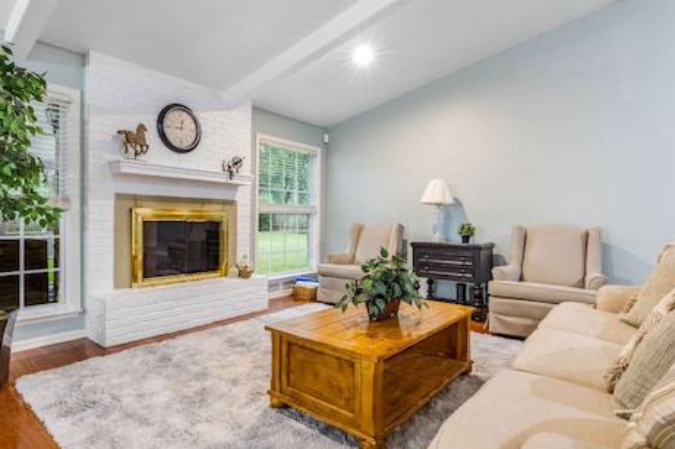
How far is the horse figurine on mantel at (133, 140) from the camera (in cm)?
342.2
